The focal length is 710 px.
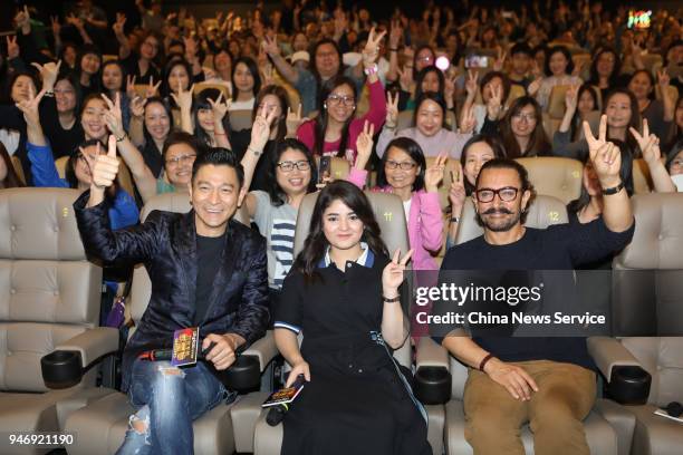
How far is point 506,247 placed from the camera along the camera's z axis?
2855 millimetres

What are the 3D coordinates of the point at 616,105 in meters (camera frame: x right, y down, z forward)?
(1.84, -0.82, 4.73)

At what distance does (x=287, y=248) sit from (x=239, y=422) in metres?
0.95

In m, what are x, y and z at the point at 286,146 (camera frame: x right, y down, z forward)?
(-0.27, -0.39, 3.44)

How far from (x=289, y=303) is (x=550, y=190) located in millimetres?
1823

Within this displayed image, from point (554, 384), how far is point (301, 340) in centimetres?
100

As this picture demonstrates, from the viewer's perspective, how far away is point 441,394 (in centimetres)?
243

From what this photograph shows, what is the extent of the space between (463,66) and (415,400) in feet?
21.3

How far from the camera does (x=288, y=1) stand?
11.7 meters

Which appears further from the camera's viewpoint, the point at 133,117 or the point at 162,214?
the point at 133,117

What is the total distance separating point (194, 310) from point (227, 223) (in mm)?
388

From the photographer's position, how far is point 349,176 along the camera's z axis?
368 cm

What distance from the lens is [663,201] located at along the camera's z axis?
289cm

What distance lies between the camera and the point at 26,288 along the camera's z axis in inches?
121

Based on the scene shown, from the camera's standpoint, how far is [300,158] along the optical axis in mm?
3408

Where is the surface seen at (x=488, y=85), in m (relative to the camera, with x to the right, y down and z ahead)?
(1.15, -1.11, 5.53)

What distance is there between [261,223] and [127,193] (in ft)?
2.33

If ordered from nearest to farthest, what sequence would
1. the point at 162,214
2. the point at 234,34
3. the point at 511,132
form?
1. the point at 162,214
2. the point at 511,132
3. the point at 234,34

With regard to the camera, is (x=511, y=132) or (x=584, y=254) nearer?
(x=584, y=254)

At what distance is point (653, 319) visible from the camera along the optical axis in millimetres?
2900

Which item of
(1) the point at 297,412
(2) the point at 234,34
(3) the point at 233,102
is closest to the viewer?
(1) the point at 297,412

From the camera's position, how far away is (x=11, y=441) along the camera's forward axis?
2.62 meters

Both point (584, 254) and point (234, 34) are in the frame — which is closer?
point (584, 254)
